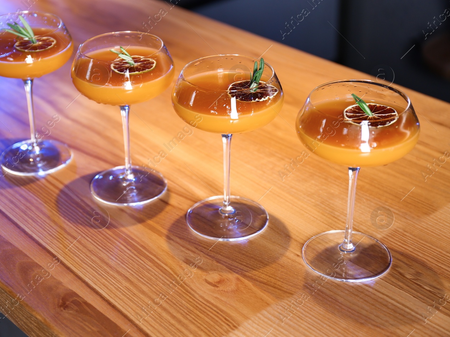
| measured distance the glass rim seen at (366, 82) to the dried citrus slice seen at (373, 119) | 5.8 centimeters. |
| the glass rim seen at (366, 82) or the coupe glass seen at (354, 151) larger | The coupe glass. |
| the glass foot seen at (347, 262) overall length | 8.0 centimeters. |
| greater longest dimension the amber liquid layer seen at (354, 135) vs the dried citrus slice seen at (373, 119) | The amber liquid layer. |
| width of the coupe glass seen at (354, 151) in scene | 8.8 centimeters. |
